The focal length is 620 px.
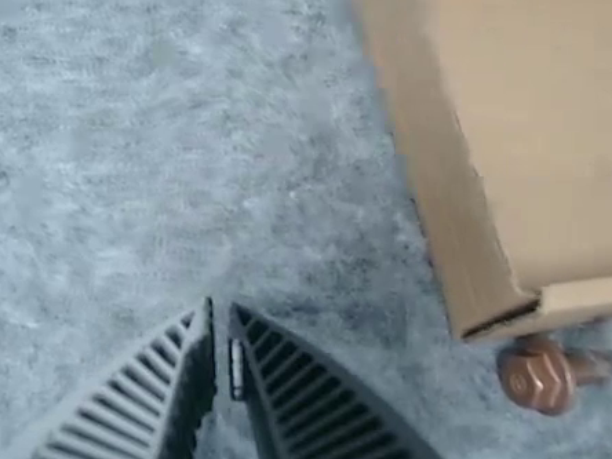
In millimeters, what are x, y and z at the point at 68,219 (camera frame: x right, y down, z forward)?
(-66, -3, 170)

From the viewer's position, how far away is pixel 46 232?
167mm

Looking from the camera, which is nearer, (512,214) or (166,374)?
(166,374)

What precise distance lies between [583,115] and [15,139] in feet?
0.602

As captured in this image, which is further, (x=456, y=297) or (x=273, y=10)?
(x=273, y=10)

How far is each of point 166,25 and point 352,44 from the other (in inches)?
2.49

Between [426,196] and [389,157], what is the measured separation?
0.96 inches

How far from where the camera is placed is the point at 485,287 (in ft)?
0.501

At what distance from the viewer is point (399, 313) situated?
0.570 ft

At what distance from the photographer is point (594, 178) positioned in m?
0.207

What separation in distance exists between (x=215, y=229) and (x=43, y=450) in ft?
0.312

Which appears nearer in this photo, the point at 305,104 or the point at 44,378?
the point at 44,378

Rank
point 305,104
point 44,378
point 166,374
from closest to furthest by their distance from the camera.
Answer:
point 166,374, point 44,378, point 305,104

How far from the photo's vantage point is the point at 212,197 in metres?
0.181

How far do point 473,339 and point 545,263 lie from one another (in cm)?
3.9

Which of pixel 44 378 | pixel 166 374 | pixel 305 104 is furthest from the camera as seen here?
pixel 305 104

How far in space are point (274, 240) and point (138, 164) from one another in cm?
4.6

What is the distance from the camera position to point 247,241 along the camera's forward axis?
17.6cm

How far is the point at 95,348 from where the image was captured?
6.12 inches

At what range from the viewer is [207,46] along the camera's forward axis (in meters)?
0.206

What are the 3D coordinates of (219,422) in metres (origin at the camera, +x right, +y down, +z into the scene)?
(-0.021, 0.048, 0.152)

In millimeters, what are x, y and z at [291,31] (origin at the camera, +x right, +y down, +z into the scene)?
(-5, -68, 215)

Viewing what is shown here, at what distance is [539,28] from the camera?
231mm
